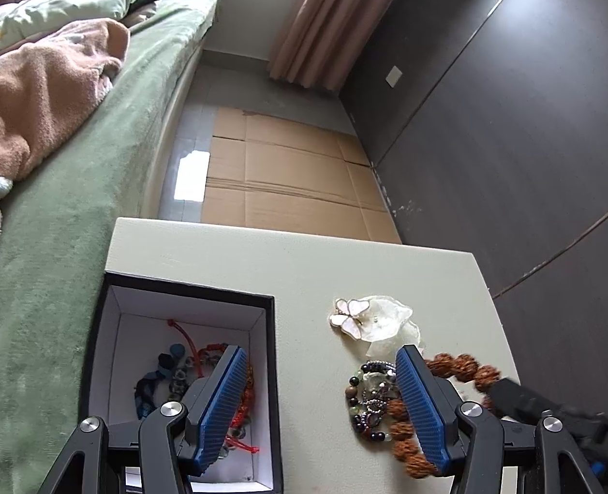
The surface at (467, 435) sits 6.0 cm from the camera.
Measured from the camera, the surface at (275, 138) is 113.3 cm away.
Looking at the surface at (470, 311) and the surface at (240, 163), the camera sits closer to the surface at (470, 311).
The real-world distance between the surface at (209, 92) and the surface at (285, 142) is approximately 46.6 cm.
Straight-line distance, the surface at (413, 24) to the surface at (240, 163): 99.7 cm.
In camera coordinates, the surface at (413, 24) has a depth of 99.0 cm.
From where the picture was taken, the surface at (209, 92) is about 118.3 cm away.
